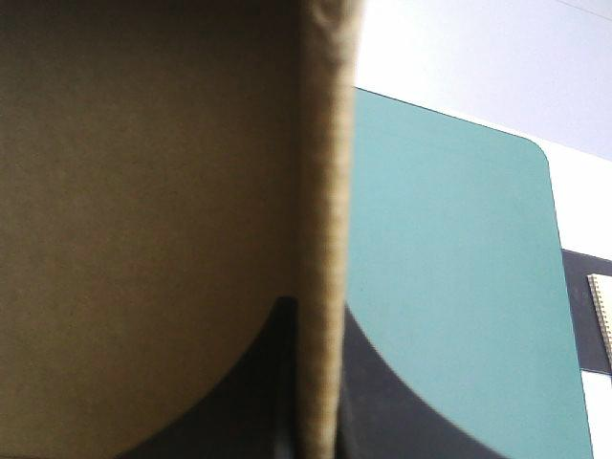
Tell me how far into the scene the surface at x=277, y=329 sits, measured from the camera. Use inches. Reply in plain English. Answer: 3.9 inches from the camera.
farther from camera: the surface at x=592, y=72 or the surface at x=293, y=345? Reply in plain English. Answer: Looks like the surface at x=592, y=72.
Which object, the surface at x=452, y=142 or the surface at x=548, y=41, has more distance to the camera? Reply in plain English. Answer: It would be the surface at x=548, y=41.
